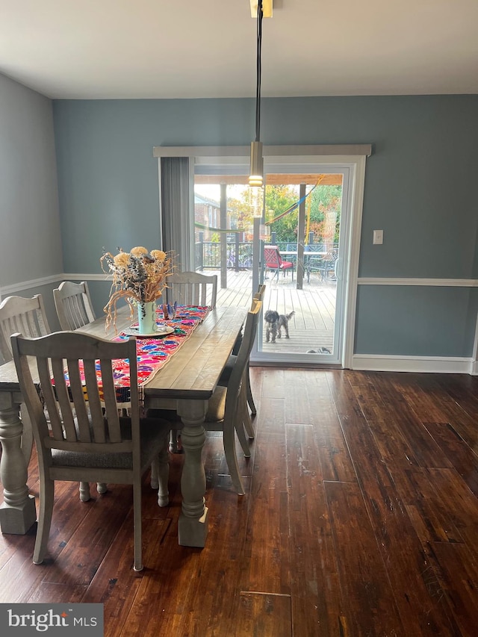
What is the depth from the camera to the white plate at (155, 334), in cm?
251.6
